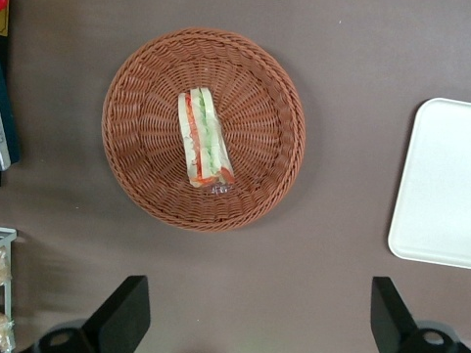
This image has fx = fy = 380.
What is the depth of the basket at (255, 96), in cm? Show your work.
Real size ≈ 29.1 cm
Edge pixels: (102, 130), (305, 130)
Apparent size = 305 - 102 = 203 px
Depth = focal length * real size / apparent size = 380 * 29.1 / 203 = 54.5 cm
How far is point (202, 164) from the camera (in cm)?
49.1
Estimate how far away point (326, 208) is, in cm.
61.6
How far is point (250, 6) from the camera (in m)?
0.556
